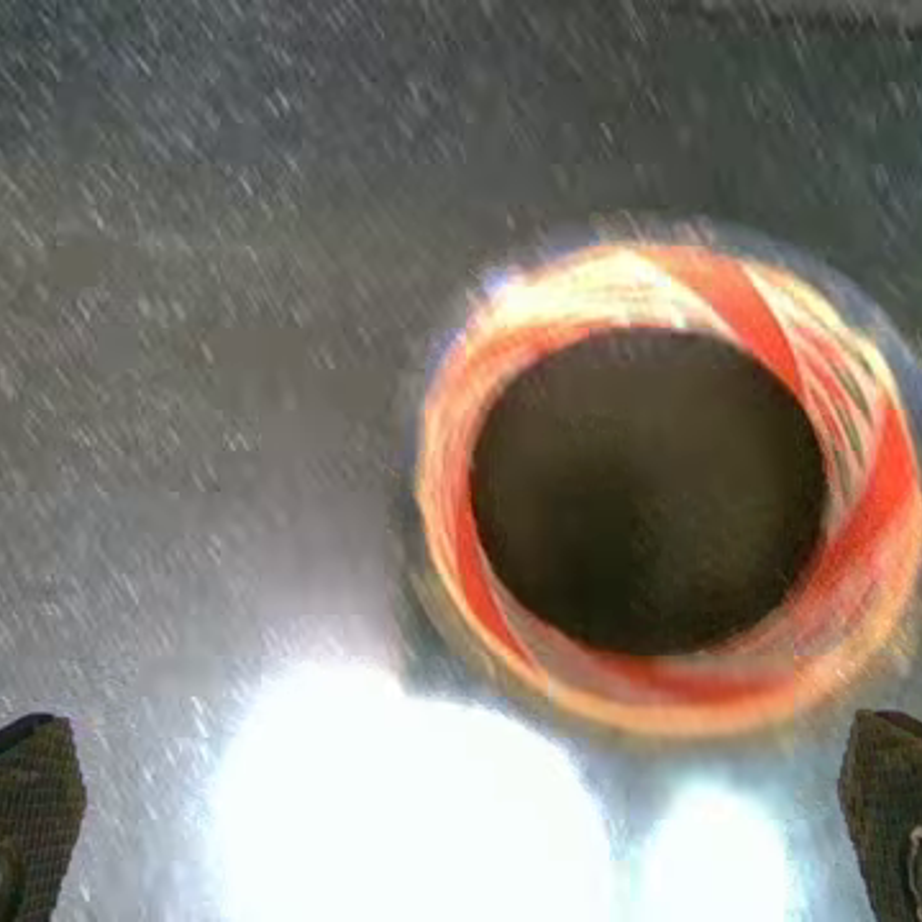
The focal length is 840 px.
L/R offset from the fingertips to the tape roll at pixel (x=672, y=690): Right: 3.5 cm
the tape roll at pixel (x=672, y=690) forward separation from fingertips along the gripper's axis: 3.5 cm
